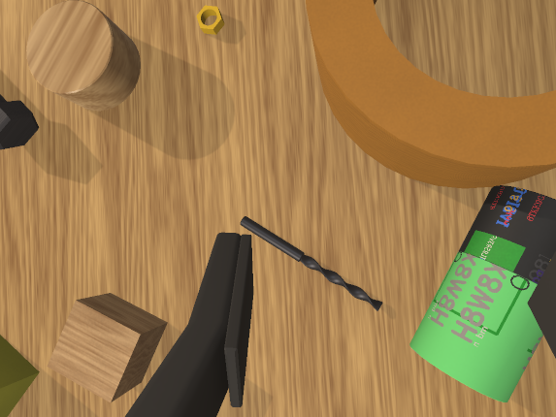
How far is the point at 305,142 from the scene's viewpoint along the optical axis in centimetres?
17.9

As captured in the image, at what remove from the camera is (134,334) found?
0.16 metres

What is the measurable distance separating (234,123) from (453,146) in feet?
0.30

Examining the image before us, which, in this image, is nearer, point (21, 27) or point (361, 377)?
point (361, 377)

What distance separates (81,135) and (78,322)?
8.2cm

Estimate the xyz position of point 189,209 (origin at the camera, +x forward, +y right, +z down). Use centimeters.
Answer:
(18.5, -3.7, 0.1)

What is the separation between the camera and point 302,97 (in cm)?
18.0

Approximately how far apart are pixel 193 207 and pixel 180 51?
67 mm

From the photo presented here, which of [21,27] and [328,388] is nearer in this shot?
[328,388]

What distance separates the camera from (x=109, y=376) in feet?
0.52

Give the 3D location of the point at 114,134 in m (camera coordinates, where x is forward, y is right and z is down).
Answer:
(0.193, -0.071, -0.032)

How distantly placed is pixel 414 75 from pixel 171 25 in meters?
0.11

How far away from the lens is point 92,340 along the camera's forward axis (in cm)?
16.1

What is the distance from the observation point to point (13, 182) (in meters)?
0.20

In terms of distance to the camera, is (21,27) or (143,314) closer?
(143,314)

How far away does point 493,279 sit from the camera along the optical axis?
5.30 inches

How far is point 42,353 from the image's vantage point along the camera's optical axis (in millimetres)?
191
